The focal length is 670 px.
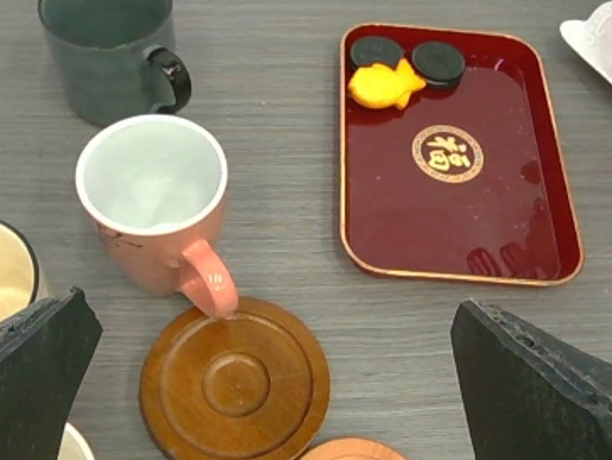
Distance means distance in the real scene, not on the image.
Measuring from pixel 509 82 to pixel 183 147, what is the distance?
307mm

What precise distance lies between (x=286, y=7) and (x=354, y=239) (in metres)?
0.24

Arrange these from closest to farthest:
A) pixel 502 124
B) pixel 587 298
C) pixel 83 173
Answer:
pixel 83 173, pixel 587 298, pixel 502 124

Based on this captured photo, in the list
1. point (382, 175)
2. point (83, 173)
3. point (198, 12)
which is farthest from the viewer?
point (198, 12)

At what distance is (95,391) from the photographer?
0.39 metres

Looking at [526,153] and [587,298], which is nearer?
[587,298]

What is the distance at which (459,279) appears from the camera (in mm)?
449

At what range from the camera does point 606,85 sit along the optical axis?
57.3 cm

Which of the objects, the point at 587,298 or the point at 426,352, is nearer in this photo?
the point at 426,352

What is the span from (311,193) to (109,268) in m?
0.15

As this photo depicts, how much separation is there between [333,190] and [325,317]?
102 millimetres

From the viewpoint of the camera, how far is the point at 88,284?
1.405 feet

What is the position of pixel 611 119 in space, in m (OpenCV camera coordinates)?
(0.251, -0.091, 0.553)

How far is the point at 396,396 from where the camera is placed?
1.341 ft

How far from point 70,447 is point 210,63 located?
0.34 metres

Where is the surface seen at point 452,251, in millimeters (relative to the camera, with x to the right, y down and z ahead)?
(102, 15, 466)

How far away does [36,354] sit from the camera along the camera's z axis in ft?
0.39

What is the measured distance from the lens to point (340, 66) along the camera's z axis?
0.53 metres

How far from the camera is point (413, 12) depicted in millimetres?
601

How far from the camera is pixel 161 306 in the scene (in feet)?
1.39

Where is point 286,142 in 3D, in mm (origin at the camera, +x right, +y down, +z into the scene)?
(-15, -66, 506)

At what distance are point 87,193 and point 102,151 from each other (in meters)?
0.03

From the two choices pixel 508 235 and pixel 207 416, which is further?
pixel 508 235
